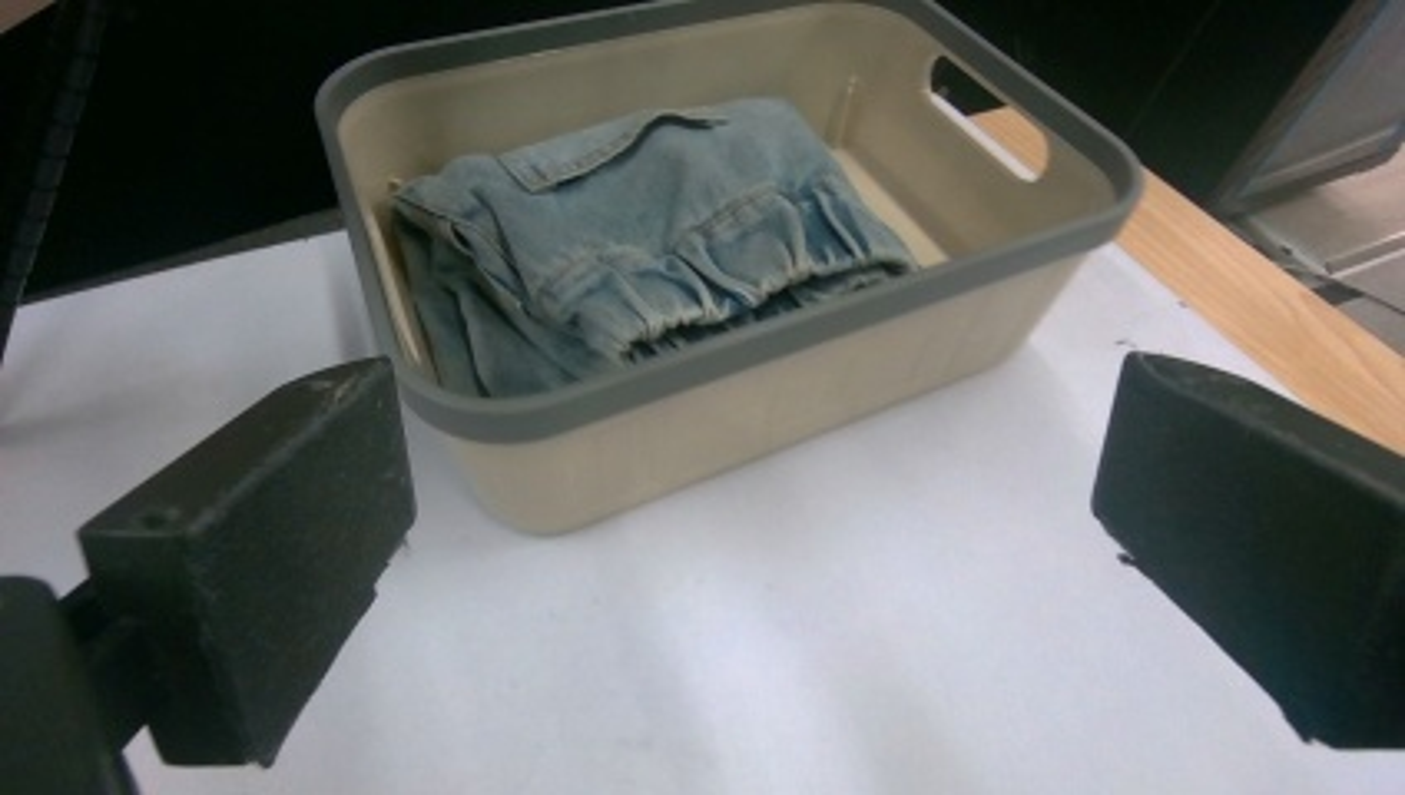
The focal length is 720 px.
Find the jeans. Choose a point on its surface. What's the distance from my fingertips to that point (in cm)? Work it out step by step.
Where the fingertips would meet: pixel (758, 439), depth ≈ 11.2 cm
Jeans: pixel (647, 233), depth ≈ 28.7 cm
Ahead = object depth − fingertip depth = 28.7 − 11.2 = 17.5 cm
Right of the fingertips ≈ -3.0 cm
Down from the fingertips ≈ -7.1 cm
Straight-line distance = √(ahead² + right² + down²) = √(17.5² + (-3.0)² + (-7.1)²) = 19.1 cm
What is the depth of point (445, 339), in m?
0.289
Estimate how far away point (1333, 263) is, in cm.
146.7
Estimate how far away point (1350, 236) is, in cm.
151.9
